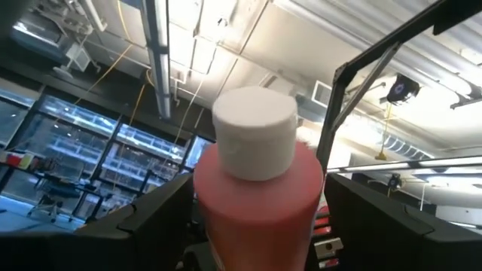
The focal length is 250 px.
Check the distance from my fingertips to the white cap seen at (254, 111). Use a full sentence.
Measured from the fingertips, the white cap seen at (254, 111) is 1.6 in away.
